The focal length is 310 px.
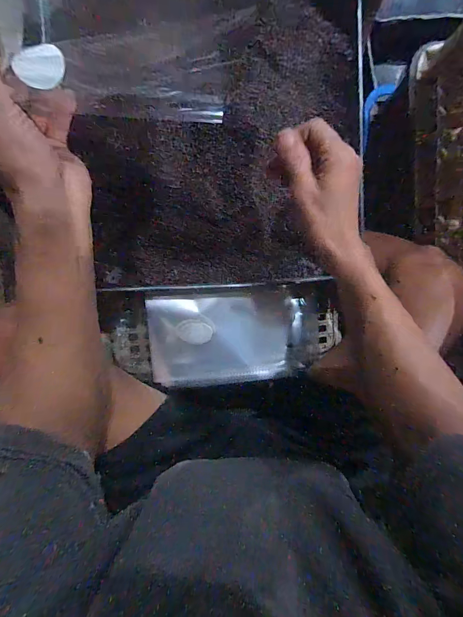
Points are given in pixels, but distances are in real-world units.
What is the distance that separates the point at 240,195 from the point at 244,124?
0.094 metres

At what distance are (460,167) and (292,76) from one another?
263mm

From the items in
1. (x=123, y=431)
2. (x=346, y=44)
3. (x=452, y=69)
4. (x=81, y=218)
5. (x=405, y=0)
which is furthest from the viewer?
(x=405, y=0)

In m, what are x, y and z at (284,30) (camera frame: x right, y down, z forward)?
(0.075, -0.395, 0.443)

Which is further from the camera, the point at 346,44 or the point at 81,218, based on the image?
the point at 346,44

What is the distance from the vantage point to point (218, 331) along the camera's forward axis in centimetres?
48.0

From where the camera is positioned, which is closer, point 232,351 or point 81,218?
point 81,218

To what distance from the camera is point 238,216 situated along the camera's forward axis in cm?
47.8

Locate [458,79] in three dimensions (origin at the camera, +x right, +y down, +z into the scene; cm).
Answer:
(29.8, -30.1, 41.0)

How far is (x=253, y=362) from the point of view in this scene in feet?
1.567

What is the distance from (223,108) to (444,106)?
30.6cm

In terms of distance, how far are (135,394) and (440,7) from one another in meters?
1.131

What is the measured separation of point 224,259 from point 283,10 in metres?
0.357

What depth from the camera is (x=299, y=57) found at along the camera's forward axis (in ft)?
1.476

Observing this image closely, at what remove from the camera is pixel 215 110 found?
43.3 centimetres

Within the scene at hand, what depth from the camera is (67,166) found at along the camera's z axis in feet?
0.781

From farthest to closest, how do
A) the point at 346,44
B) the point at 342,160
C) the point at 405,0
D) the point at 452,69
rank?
the point at 405,0, the point at 346,44, the point at 452,69, the point at 342,160

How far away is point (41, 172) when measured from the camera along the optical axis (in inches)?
8.67

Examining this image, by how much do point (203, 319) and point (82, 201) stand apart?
263mm

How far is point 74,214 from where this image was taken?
241 millimetres

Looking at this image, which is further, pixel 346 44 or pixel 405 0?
pixel 405 0

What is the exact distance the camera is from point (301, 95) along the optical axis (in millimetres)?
452

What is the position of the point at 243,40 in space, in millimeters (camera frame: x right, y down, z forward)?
(16, -371, 432)
